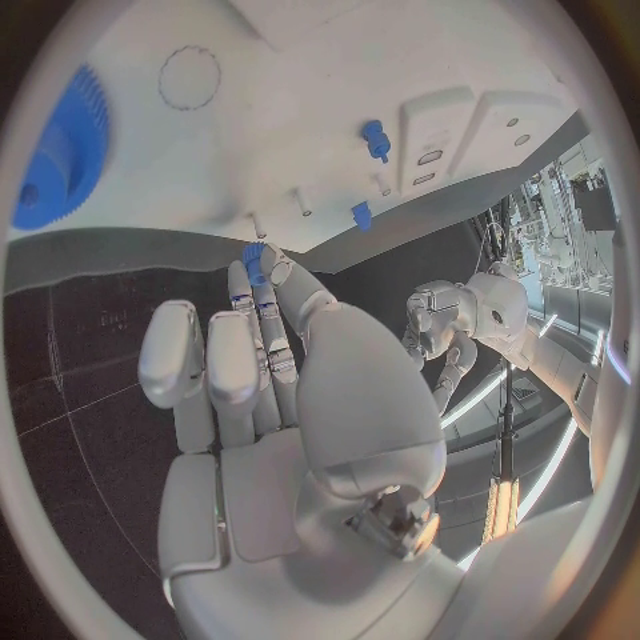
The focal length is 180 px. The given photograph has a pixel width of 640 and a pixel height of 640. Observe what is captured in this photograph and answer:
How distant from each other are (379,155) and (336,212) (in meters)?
0.11

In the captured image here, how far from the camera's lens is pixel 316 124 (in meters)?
0.08

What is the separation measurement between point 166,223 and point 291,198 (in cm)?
10.4

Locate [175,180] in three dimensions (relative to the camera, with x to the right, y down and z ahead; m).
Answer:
(-0.080, -0.064, 0.074)

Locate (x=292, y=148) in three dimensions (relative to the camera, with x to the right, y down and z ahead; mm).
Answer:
(-14, -87, 95)

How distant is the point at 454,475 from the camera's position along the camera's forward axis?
1896mm

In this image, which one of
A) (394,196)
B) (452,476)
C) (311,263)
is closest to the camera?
(394,196)

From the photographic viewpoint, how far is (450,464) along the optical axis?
6.890ft

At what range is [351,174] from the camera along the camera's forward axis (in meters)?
0.14

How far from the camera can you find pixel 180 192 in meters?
0.08

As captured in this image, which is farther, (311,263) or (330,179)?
(311,263)

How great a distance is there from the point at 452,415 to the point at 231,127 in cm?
292.0

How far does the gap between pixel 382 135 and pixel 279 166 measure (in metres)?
0.07

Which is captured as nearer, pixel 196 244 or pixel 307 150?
pixel 307 150

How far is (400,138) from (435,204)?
237 mm

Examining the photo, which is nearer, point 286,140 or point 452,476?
point 286,140

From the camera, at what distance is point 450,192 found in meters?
0.22

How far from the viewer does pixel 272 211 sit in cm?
15.6

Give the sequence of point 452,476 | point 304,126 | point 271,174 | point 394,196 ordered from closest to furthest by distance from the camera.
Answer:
point 304,126
point 271,174
point 394,196
point 452,476

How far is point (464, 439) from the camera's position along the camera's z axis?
2.35m

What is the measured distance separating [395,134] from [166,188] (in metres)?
0.16

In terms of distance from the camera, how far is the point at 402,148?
113 mm

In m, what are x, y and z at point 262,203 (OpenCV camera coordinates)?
(-0.044, -0.079, 0.137)
